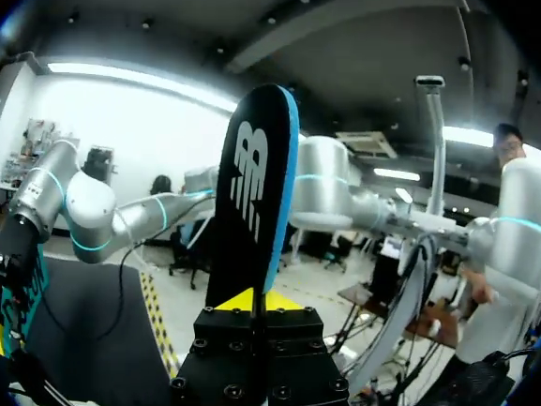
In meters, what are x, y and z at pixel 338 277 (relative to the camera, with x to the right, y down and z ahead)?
(1.286, 1.358, 3.344)

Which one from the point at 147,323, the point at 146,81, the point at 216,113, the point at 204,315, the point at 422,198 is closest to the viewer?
the point at 204,315

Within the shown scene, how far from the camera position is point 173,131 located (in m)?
2.65

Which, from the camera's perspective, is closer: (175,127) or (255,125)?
(255,125)

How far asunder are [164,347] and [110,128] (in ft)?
9.18

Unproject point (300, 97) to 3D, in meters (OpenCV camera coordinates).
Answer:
(0.598, -2.075, 3.449)

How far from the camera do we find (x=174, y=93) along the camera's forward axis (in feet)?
8.25

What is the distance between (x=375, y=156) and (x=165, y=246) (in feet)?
14.62

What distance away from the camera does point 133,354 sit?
0.28m

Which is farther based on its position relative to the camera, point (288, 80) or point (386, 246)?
point (288, 80)

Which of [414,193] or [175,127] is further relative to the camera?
[414,193]

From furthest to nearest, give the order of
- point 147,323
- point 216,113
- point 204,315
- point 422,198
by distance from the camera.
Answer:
1. point 422,198
2. point 216,113
3. point 147,323
4. point 204,315

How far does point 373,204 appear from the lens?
48.6 centimetres

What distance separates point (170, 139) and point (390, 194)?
5604mm

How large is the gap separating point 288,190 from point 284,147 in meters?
0.02

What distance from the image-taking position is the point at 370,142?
3093mm

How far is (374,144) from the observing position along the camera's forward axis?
311.4 centimetres

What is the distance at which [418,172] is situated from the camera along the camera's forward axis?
140.09 inches

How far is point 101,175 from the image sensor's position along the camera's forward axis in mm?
1749

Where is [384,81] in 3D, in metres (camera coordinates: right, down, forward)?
(1.737, -1.866, 2.207)

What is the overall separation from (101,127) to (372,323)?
14.428 feet

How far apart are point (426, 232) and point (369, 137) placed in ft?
9.81

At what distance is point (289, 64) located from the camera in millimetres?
2578
